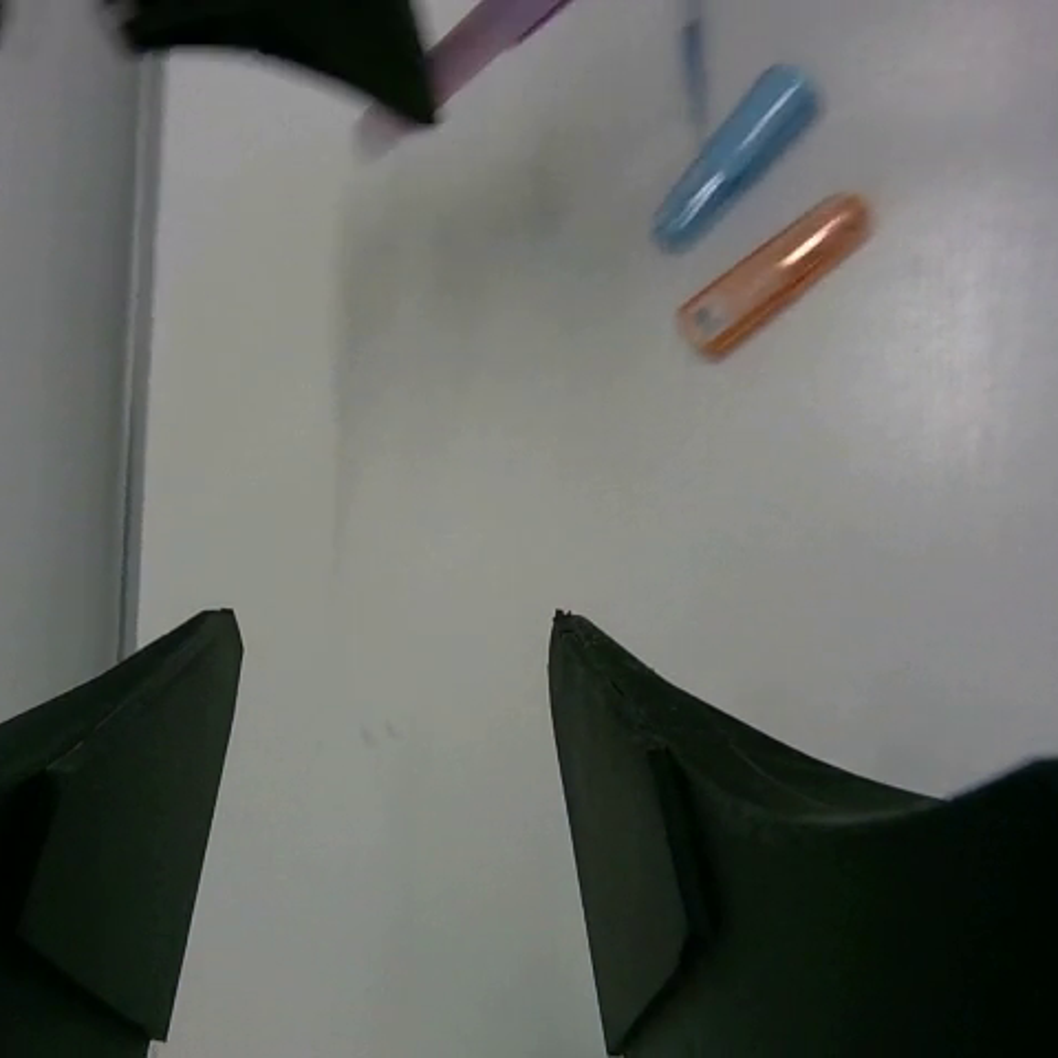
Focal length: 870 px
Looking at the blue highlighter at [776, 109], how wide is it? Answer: ~0.027 meters
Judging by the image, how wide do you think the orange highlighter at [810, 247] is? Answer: ~0.026 meters
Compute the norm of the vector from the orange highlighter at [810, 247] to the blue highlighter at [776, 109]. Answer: ~0.062 meters
